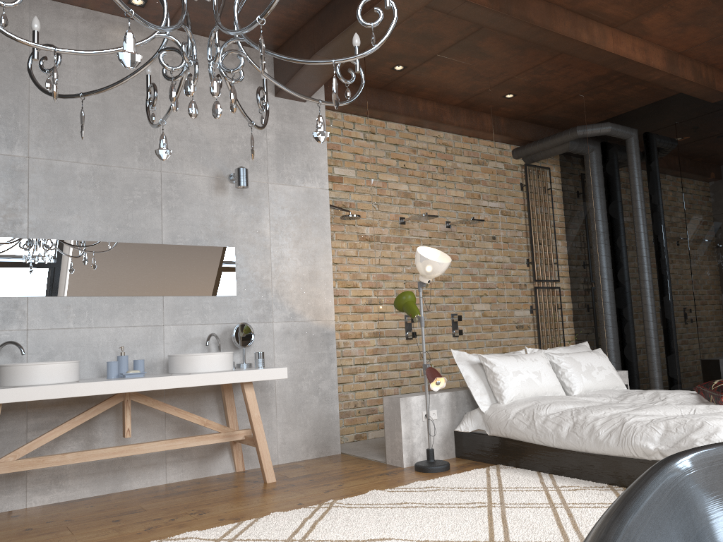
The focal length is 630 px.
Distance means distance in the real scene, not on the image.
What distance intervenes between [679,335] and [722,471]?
547cm

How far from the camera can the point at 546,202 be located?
6059 millimetres

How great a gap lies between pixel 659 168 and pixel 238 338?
4.98 meters

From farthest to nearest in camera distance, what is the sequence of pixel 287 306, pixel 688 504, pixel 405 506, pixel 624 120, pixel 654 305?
pixel 624 120, pixel 654 305, pixel 287 306, pixel 405 506, pixel 688 504

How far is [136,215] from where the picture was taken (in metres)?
4.47

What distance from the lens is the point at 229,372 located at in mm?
4122

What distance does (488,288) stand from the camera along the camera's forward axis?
5477 mm

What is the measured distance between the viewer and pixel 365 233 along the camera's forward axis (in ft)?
20.0

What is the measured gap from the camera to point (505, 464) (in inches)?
172

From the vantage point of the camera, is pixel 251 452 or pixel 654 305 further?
pixel 654 305

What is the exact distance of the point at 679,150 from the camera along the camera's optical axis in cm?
666

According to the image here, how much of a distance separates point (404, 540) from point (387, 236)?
2.56 meters

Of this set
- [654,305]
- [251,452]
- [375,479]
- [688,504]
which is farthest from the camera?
[654,305]

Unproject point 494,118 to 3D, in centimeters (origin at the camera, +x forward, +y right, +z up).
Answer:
(578, 123, 141)

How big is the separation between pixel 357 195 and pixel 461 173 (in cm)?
112

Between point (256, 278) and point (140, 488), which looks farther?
point (256, 278)

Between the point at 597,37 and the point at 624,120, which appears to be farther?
the point at 624,120

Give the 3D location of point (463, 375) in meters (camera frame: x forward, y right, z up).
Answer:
(4.75, 0.77, -0.80)

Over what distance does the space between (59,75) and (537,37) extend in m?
3.46

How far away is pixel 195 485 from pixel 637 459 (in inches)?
111

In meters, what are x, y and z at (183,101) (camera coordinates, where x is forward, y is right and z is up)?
(4.77, -1.35, 1.29)

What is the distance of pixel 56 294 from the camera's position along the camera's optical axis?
13.5 feet

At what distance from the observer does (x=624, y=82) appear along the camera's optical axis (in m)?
6.29
